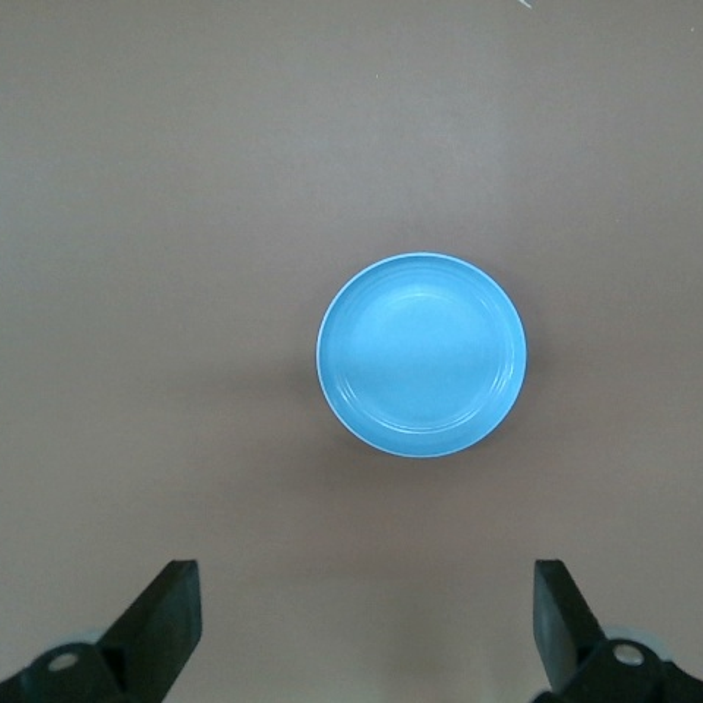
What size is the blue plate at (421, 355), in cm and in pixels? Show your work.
True span ≈ 19.6 cm
Edge pixels: (317, 355), (525, 355)
Span in the image = 525 − 317 = 208 px
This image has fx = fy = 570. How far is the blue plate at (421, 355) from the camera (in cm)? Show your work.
Depth = focal length × true span ÷ span in the image = 570 × 19.6 ÷ 208 = 53.7 cm
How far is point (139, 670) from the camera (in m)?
0.118
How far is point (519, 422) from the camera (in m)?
0.572
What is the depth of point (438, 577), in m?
0.605
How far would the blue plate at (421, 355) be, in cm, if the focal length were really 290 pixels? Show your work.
Depth = focal length × true span ÷ span in the image = 290 × 19.6 ÷ 208 = 27.3 cm
